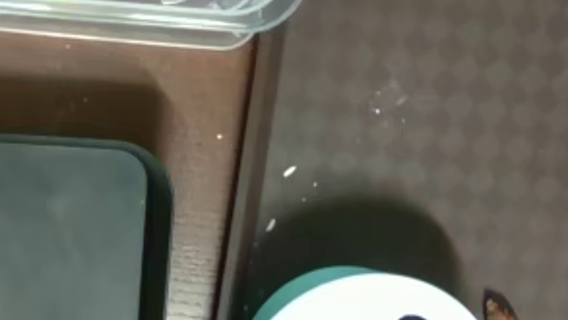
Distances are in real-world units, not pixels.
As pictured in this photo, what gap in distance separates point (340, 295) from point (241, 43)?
0.429 feet

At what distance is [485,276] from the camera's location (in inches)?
13.57

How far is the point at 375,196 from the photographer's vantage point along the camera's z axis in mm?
324

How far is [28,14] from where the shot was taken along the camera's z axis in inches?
10.71

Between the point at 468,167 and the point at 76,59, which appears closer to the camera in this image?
the point at 76,59

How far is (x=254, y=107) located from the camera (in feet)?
0.995

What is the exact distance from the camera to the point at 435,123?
326 millimetres

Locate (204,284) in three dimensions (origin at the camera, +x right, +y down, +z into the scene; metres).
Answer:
(-0.040, 0.061, 0.312)

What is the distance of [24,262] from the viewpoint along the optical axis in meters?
0.286

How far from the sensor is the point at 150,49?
0.289m

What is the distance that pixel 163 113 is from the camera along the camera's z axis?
295 millimetres

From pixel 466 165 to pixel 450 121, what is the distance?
24 millimetres

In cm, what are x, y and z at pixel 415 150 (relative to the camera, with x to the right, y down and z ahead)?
(6.3, -0.5, 32.6)

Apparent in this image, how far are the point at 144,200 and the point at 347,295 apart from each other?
0.356 ft

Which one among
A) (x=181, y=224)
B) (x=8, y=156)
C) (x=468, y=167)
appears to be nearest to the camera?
(x=8, y=156)

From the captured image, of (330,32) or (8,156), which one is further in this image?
(330,32)

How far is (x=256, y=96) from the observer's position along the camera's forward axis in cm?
30.3

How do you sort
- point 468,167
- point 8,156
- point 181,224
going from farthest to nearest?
point 468,167, point 181,224, point 8,156

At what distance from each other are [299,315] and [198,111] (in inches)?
4.49

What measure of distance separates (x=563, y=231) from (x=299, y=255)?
138 millimetres

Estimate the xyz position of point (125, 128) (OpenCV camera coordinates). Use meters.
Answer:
(-0.076, -0.015, 0.292)

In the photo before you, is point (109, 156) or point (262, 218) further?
point (262, 218)

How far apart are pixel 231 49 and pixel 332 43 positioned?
0.160 ft
